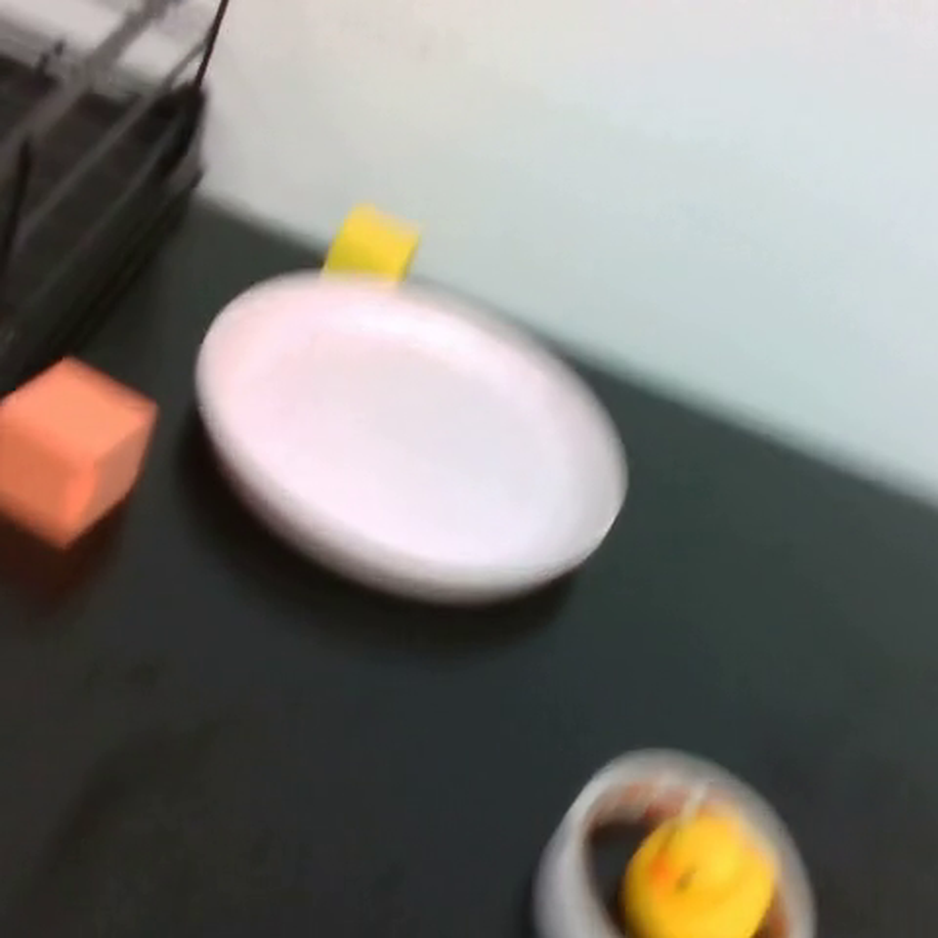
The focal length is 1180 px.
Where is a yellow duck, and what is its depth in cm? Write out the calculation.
Pixel: (688, 870)
Edge pixels: (626, 870), (774, 870)
Apparent span = 774 - 626 = 148 px
Real span ≈ 5.3 cm
Distance = focal length * real span / apparent span = 1180 * 5.3 / 148 = 42.3 cm
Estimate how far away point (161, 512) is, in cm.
44.8
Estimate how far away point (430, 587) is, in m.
0.477
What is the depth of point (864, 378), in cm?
72.7
